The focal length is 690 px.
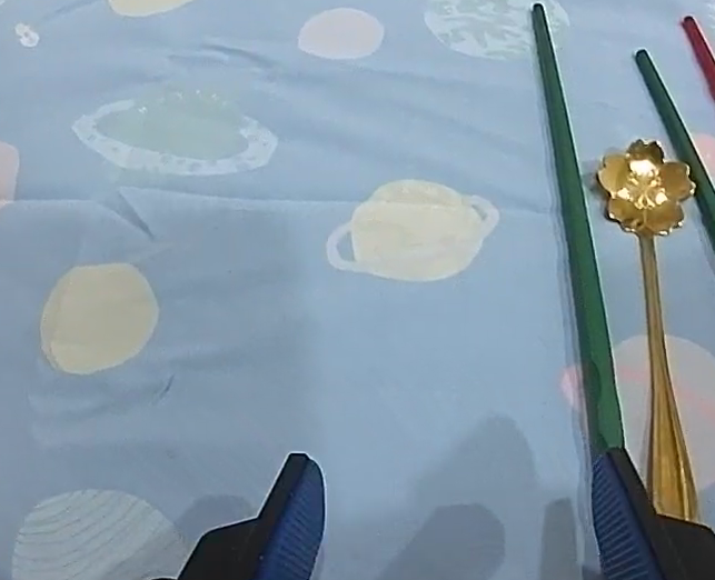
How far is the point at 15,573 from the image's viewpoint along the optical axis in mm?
144

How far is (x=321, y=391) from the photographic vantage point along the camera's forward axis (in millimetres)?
163

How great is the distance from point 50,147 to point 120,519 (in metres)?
0.129

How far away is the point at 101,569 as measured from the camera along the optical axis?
14.4 centimetres

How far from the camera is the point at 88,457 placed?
0.519 ft

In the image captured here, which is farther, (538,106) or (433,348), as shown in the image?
(538,106)

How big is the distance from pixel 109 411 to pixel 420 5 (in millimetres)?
175

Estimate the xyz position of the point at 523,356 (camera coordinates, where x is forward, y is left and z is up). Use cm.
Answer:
(16.3, -4.0, -1.6)

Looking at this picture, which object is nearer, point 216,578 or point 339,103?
point 216,578

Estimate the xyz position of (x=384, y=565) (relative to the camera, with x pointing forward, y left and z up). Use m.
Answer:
(0.141, -0.005, -0.060)

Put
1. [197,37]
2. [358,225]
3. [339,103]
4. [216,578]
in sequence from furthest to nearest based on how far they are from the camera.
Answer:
[197,37]
[339,103]
[358,225]
[216,578]

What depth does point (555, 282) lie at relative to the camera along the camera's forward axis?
17.3 cm

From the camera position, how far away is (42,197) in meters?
0.203

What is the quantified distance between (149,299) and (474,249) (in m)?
0.089

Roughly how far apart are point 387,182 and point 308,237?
28mm

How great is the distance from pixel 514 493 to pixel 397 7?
0.578 feet

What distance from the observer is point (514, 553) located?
0.457ft

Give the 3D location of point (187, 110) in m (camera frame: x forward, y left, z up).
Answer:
(0.216, 0.057, 0.059)

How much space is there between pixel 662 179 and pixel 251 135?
12.4 centimetres

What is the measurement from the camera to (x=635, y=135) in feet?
0.648

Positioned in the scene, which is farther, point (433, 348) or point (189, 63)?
point (189, 63)

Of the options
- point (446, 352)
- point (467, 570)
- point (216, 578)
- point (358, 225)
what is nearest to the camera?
point (216, 578)

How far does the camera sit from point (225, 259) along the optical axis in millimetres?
185
